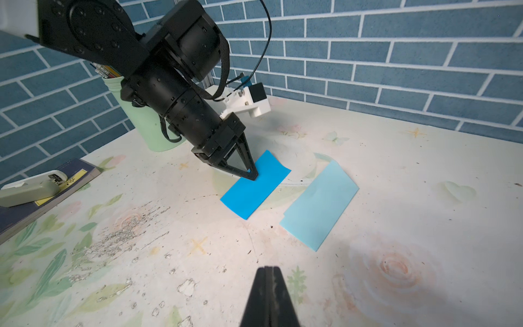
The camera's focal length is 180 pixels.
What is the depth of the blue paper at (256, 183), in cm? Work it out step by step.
Real size ≈ 11.4 cm
Edge pixels: (232, 210), (278, 161)
Size in the image = sqrt((278 - 232)^2 + (210 - 161)^2) = 67 px
Depth = focal length * real size / size in the image = 180 * 11.4 / 67 = 30.6 cm
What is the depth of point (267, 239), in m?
0.253
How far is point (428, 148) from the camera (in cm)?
32.8
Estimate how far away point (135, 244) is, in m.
0.275
